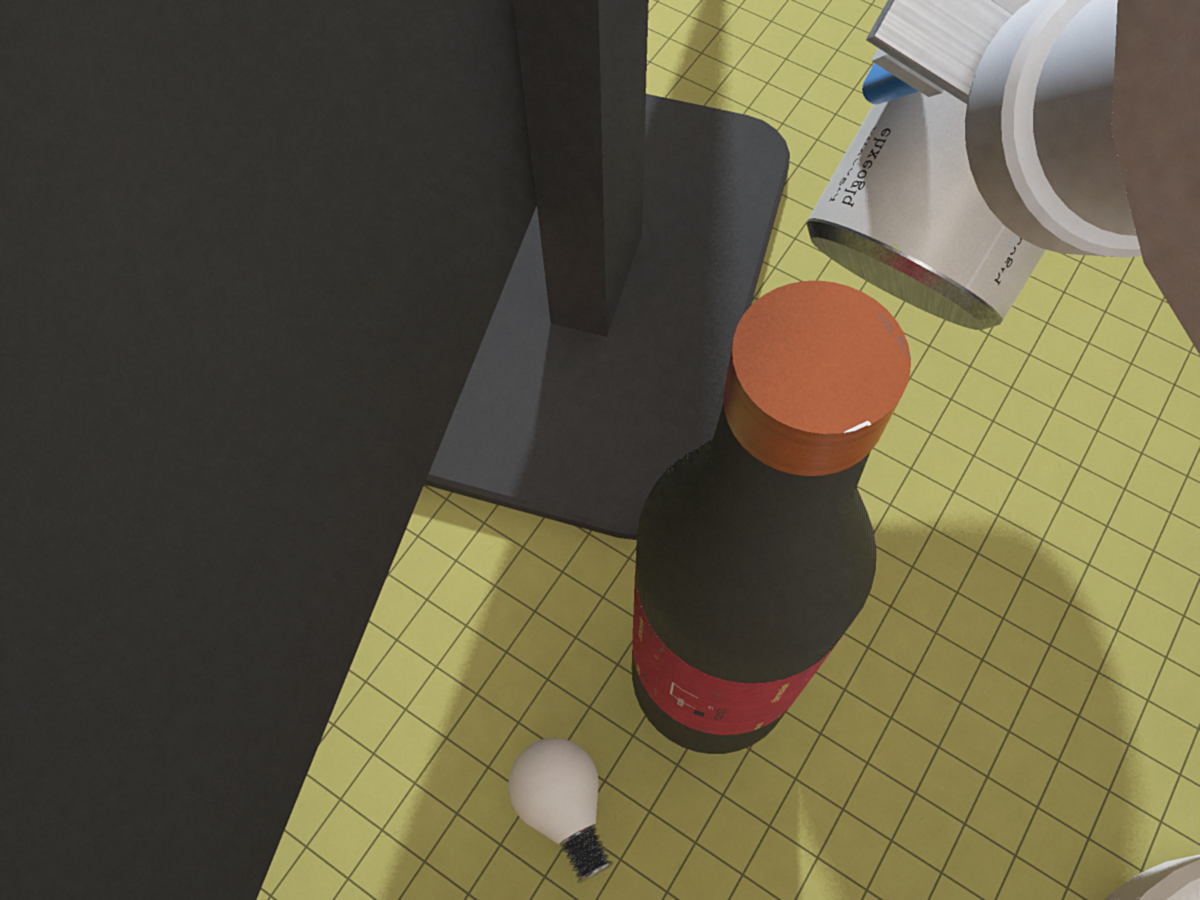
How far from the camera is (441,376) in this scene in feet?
1.033

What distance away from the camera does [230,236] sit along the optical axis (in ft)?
0.587

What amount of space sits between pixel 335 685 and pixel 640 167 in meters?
0.232

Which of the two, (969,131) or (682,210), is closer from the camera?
(969,131)

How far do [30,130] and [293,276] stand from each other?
78 mm

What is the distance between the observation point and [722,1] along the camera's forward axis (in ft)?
1.740

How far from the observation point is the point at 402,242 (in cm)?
25.7

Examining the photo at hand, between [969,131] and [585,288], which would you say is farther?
[585,288]

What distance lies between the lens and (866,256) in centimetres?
32.9

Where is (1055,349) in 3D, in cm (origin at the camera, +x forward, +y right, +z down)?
(43.8, 19.5, -4.3)

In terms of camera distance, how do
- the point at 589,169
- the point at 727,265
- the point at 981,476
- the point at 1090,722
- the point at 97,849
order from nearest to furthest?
1. the point at 97,849
2. the point at 589,169
3. the point at 1090,722
4. the point at 981,476
5. the point at 727,265

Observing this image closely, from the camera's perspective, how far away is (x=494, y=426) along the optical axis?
1.366 ft

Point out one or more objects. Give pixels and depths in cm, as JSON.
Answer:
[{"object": "monitor", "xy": [312, 369], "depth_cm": 22.5}]

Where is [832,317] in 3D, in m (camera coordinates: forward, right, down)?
(0.176, 0.040, -0.023)

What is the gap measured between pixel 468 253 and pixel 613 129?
2.78 inches

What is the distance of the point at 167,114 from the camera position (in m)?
0.154

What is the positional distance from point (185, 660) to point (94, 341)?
0.078 m

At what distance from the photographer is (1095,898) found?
0.347m
